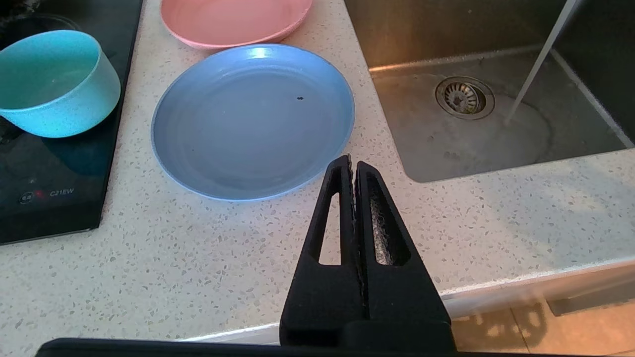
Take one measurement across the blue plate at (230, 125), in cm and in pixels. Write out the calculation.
Actual size: about 20.0 cm
Opposite edges: (150, 134), (355, 111)
Apparent size = sqrt((355 - 150)^2 + (134 - 111)^2) = 206 px
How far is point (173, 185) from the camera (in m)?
0.314
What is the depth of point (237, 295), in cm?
26.2
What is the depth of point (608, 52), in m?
0.591
